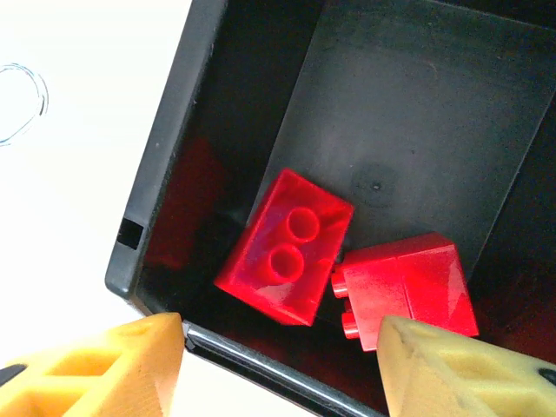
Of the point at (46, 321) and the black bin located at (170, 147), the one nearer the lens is the black bin located at (170, 147).
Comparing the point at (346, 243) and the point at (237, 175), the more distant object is the point at (346, 243).
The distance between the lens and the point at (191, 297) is 0.130 meters.
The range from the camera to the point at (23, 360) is 0.066 meters.
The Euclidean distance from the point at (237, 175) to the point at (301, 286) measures 0.048 meters.
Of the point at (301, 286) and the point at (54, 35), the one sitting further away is the point at (54, 35).
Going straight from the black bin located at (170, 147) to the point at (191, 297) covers 0.067 meters.
